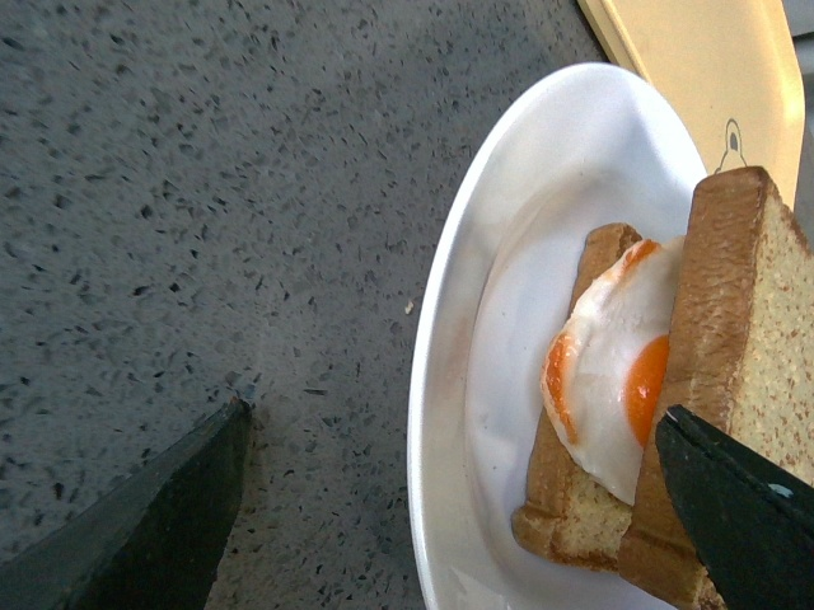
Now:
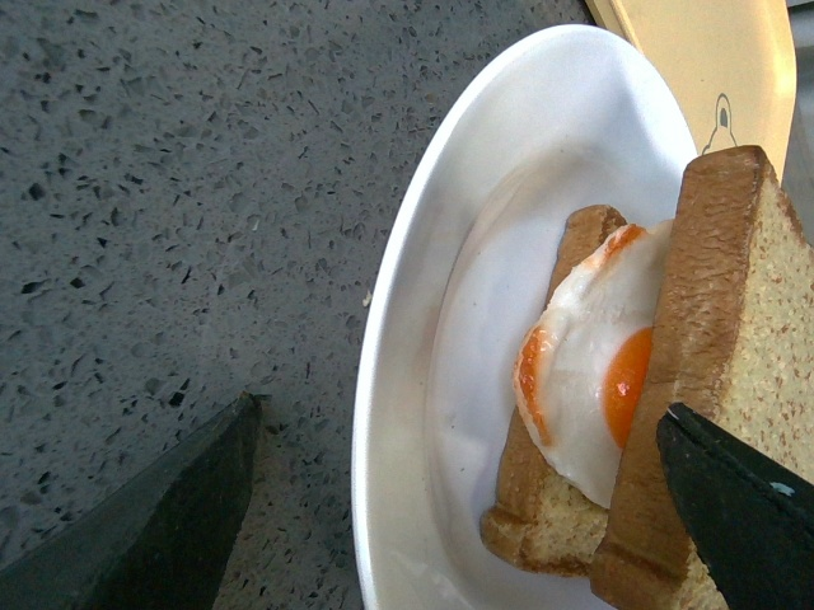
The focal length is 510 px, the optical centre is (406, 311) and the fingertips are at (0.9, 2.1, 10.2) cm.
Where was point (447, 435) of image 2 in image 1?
[480, 435]
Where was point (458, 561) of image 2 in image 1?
[494, 551]
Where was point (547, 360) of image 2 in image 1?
[572, 364]
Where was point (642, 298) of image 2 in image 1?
[659, 307]
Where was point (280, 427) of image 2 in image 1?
[334, 420]
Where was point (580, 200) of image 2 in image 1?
[598, 218]
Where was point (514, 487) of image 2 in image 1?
[543, 485]
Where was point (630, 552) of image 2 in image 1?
[655, 536]
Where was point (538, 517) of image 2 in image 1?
[567, 512]
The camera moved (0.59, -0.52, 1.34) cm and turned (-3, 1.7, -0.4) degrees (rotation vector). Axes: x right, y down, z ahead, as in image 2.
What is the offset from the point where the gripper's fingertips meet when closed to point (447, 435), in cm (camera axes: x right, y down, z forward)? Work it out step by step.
Match in image 1: (480, 435)
Lens distortion: small
With the camera's turn undone = (480, 435) rotated by (3, -1.7, 0.4) degrees = (463, 407)
Shift in y = 407 - 435 = -28 px
Pixels from centre = 407 - 311 = 96 px
Depth = (focal length · move down - pixels from centre · move ahead) / shift = (510 · (-0.52) - 96 · 1.34) / (-28) = (-265.2 - 128.64) / (-28) = -393.84 / (-28) = 14.1 cm
Right of the camera = (x - centre x) · depth / focal length = (447 - 406) · 14.1 / 510 = 1.1 cm
Down from the camera = (y - centre y) · depth / focal length = (435 - 311) · 14.1 / 510 = 3.4 cm
From the fingertips = (right, down, depth) - fingertips = (1.1, 3.4, 14.1) - (0.9, 2.1, 10.2) = (0.2, 1.3, 3.9) cm
Would the fingertips close on that exact spot? no
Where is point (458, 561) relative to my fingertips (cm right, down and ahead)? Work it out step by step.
Match in image 1: (494, 551)
Lens distortion: small
With the camera's turn undone = (494, 551) rotated by (3, -1.7, 0.4) degrees = (475, 519)
Shift in y = 519 - 561 = -42 px
Pixels from centre = 519 - 311 = 208 px
Depth = (focal length · move down - pixels from centre · move ahead) / shift = (510 · (-0.52) - 208 · 1.34) / (-42) = (-265.2 - 278.72) / (-42) = -543.92 / (-42) = 13.0 cm
Right of the camera = (x - centre x) · depth / focal length = (458 - 406) · 13.0 / 510 = 1.3 cm
Down from the camera = (y - centre y) · depth / focal length = (561 - 311) · 13.0 / 510 = 6.4 cm
From the fingertips = (right, down, depth) - fingertips = (1.3, 6.4, 13.0) - (0.9, 2.1, 10.2) = (0.4, 4.3, 2.8) cm
Would the fingertips close on that exact spot? no
